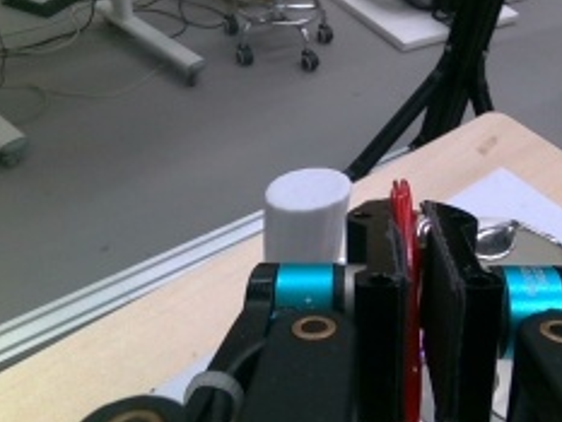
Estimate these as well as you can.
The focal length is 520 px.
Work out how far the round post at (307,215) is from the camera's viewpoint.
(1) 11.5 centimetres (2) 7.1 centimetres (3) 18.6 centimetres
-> 1
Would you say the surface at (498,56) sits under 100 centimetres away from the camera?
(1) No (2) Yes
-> 1
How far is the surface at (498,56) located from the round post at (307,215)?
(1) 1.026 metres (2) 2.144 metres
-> 2
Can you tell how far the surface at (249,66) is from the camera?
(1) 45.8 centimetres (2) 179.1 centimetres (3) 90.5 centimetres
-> 2
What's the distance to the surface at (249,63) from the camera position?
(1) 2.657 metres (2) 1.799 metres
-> 2
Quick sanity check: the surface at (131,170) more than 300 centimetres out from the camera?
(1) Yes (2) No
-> 2
